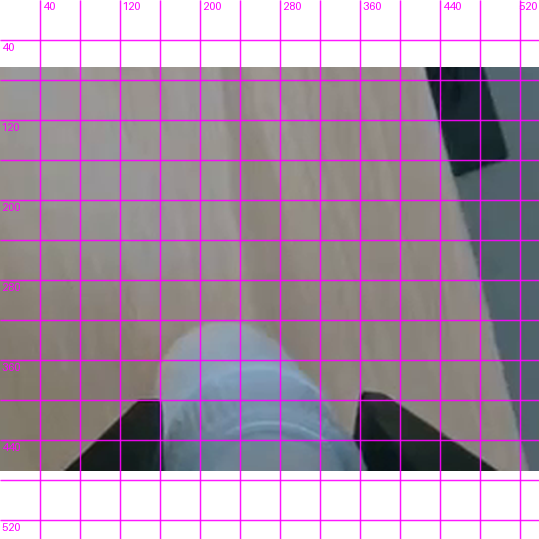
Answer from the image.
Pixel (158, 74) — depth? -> roughly 0.162m
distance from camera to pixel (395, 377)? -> roughly 0.178m
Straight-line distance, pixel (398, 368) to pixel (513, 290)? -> roughly 1.150m
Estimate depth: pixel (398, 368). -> roughly 0.178m
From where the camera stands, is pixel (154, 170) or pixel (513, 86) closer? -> pixel (154, 170)
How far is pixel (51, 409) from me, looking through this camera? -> roughly 0.151m
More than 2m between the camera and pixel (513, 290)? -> no
